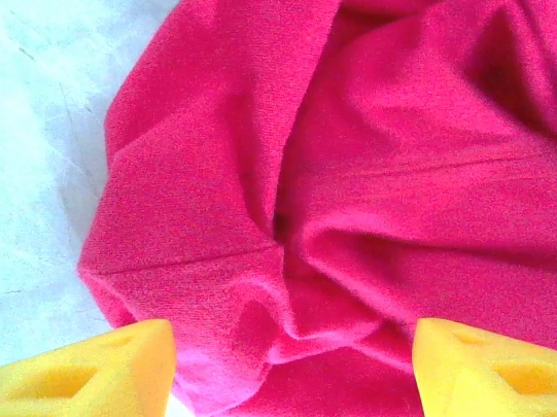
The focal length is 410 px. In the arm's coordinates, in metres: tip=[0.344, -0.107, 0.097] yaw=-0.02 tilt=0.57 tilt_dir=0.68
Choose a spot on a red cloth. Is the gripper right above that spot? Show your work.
Red cloth: pixel (366, 135)
Going straight down, the gripper lands at: (242, 291)
Gap right in the image ≈ 0.044 m
Gap up in the image ≈ 0.048 m
Image right, in the arm's axes = (cos(yaw), sin(yaw)) = (cos(-0.02), sin(-0.02)) = (1.000, -0.020)
Image up, in the arm's axes = (-sin(yaw), cos(yaw)) = (0.020, 1.000)
Move = gap right · image right + gap up · image up = 0.044 · (1.000, -0.020) + 0.048 · (0.020, 1.000) = (0.045, 0.047) m
Target = tip + move = (0.344, -0.107) + (0.045, 0.047) = (0.389, -0.060) m
Length of the move = √(0.045² + 0.047²) = 0.065 m
Lined up (within 0.02 m)? 0.065 ≥ 0.02, so no
